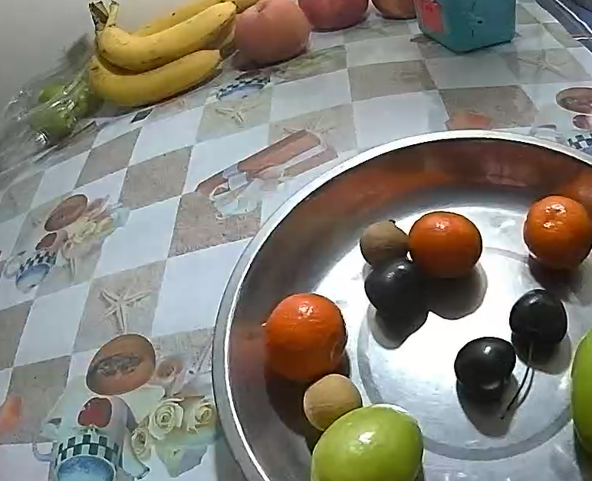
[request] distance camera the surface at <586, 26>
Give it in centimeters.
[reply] Depth: 38.3 centimeters.
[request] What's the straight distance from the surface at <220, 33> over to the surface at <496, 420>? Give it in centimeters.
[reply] Estimated: 44.5 centimeters.
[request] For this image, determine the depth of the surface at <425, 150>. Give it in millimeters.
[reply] Roughly 261 millimeters.
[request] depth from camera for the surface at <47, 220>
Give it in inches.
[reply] That's 16.1 inches.
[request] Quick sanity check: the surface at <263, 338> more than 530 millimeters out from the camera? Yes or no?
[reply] no
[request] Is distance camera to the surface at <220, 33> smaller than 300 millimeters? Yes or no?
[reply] no
